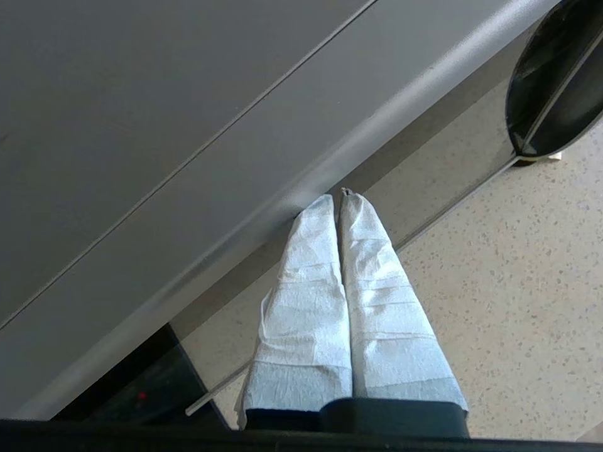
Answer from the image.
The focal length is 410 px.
1. Give me the range from the camera to point (498, 289). Use cm. Number only.
31.6
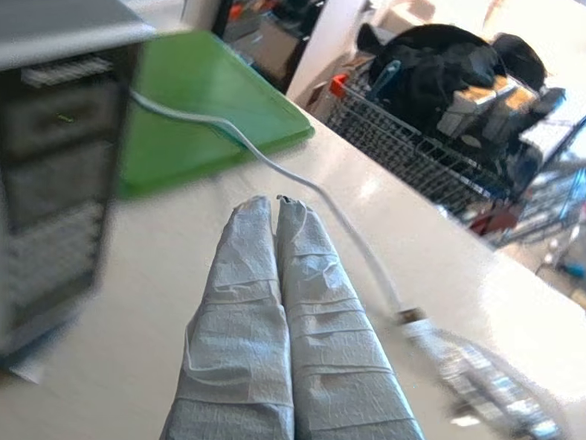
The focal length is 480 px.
2. Give me the range from the camera to point (82, 438). Use cm. Number only.
36.0
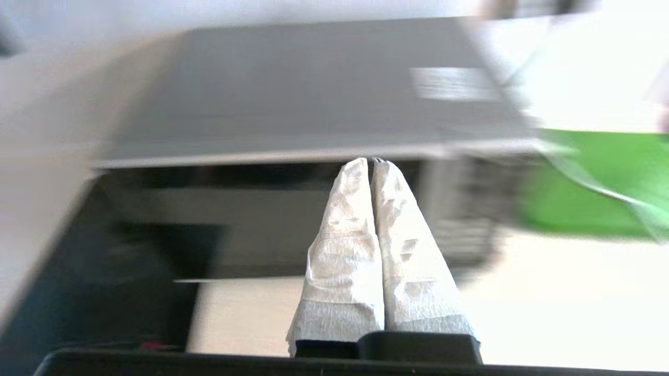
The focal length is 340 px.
3. Give me the range from the camera to point (265, 163). Use cm. Number only.
32.1
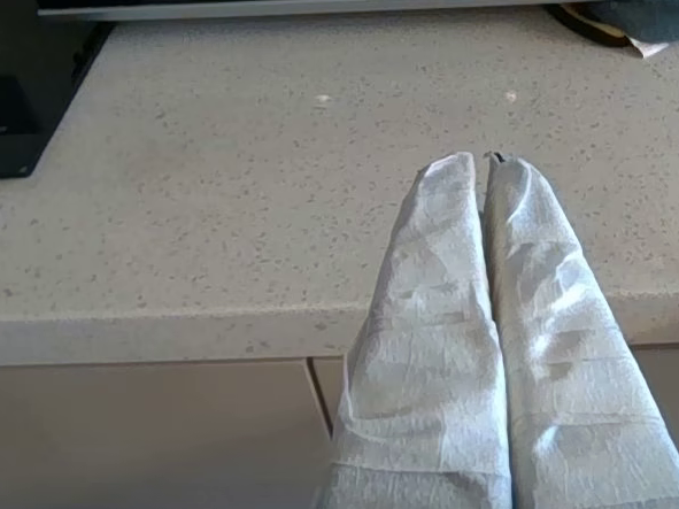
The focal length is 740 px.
4. Give me the range from the camera to point (619, 293). Use cm. Number only.
31.4
